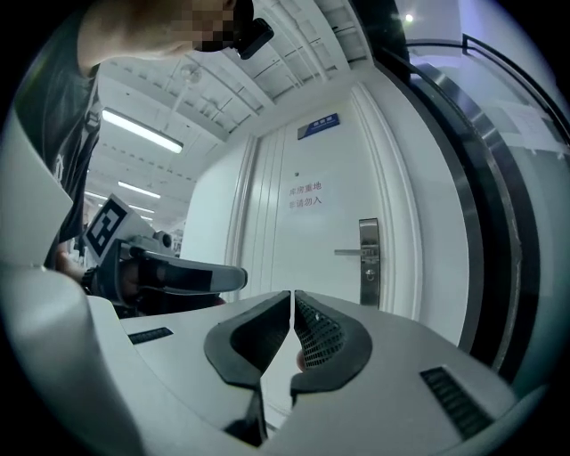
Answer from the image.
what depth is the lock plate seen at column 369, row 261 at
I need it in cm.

42.7 cm.

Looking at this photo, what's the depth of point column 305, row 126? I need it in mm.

775 mm.

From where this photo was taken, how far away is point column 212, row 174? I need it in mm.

1430 mm.

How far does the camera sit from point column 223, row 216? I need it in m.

1.003 m.

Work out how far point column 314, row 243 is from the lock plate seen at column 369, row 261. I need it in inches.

9.0 in.

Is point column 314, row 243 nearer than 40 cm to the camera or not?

No.

